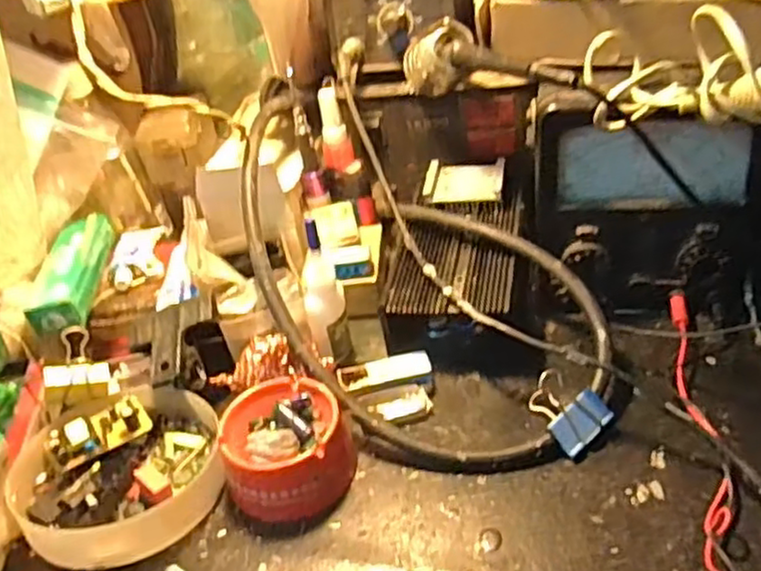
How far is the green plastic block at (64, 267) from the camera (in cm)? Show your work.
Edge pixels: (93, 213), (50, 334)
True size ≈ 10.4 cm
Size in the image = √((93 − 50)² + (334 − 213)²) = 128 px
Focal length ≈ 710 px
Distance = focal length × true size / size in the image = 710 × 10.4 / 128 = 57.7 cm
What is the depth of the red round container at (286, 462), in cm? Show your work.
Edge pixels: (287, 376), (287, 525)
True size ≈ 9.8 cm
Size in the image = 525 − 376 = 149 px
Distance = focal length × true size / size in the image = 710 × 9.8 / 149 = 46.7 cm
